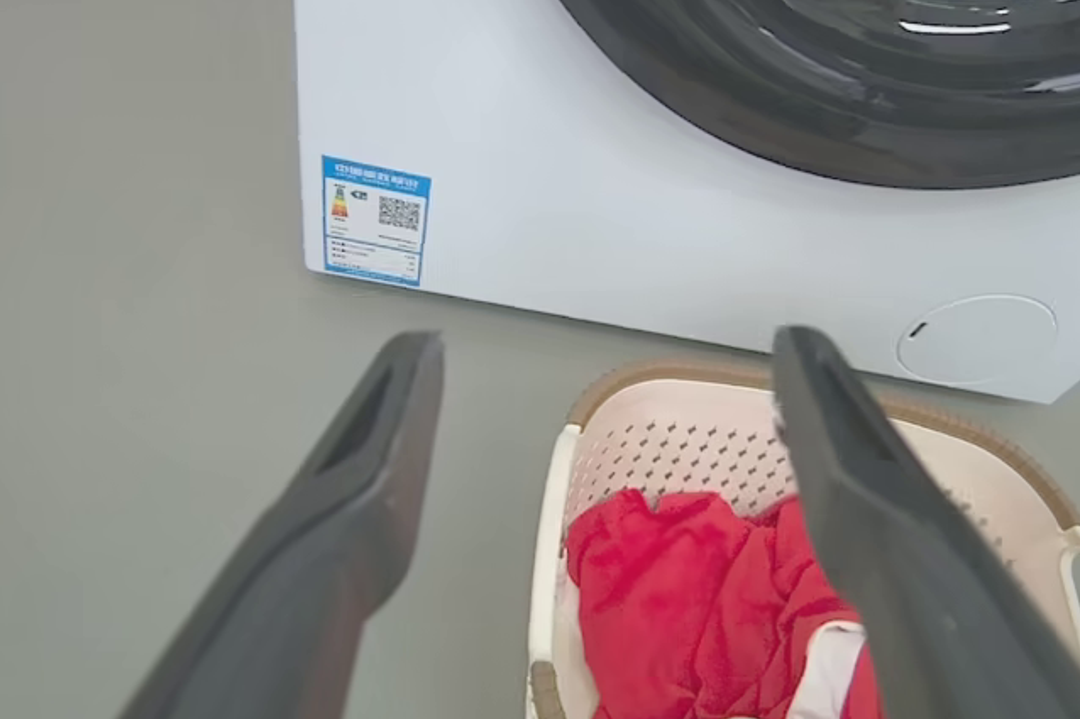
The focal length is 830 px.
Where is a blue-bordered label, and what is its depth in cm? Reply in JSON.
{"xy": [371, 195], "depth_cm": 59.6}
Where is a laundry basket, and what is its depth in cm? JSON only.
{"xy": [671, 423], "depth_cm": 52.6}
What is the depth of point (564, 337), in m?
0.68
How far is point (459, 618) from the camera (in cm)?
51.3
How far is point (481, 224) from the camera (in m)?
0.61
